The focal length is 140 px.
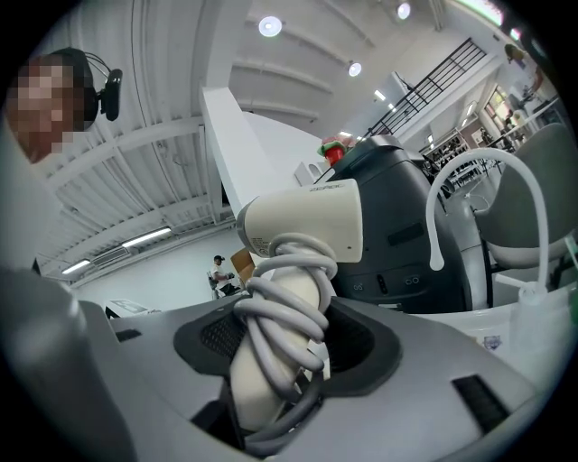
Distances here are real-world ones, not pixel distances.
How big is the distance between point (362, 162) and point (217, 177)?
92.35 inches

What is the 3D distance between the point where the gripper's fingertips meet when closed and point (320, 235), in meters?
0.06

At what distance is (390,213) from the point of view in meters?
0.38

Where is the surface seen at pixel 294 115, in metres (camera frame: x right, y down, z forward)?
(0.297, -4.626, 4.585)

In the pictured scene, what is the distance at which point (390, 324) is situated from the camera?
0.05 metres

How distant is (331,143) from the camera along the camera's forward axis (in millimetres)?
441

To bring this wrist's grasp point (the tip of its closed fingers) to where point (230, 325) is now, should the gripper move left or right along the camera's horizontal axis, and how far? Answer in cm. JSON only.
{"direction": "left", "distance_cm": 3.2}

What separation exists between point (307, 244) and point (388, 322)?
0.07 metres

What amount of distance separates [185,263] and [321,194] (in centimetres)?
444.2

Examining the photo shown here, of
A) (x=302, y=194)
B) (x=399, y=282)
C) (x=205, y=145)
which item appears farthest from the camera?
(x=205, y=145)

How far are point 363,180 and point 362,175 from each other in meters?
0.02

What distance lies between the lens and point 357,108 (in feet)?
13.18

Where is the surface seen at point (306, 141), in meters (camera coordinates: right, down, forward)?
(0.428, -1.976, 2.744)

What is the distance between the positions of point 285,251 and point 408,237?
45.7cm

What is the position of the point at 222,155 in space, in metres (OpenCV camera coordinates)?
(-0.330, -0.374, 0.609)

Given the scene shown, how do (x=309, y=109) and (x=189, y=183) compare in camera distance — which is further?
(x=309, y=109)

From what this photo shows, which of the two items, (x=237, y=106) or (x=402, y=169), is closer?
(x=402, y=169)

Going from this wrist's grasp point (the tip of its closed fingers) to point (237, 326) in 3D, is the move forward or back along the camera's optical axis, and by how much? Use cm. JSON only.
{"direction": "back", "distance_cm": 2.0}

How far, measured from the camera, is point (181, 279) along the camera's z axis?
10.112 feet

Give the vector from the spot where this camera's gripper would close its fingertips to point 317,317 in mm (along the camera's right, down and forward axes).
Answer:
(27, 6, -25)

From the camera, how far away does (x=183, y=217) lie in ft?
9.70

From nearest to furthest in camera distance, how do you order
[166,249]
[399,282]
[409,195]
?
[409,195] → [399,282] → [166,249]

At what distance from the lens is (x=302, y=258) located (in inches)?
3.82

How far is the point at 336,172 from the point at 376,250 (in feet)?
1.03

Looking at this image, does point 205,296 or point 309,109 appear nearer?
point 205,296

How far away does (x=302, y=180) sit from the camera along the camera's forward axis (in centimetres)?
206.9

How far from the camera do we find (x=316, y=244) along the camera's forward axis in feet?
0.34
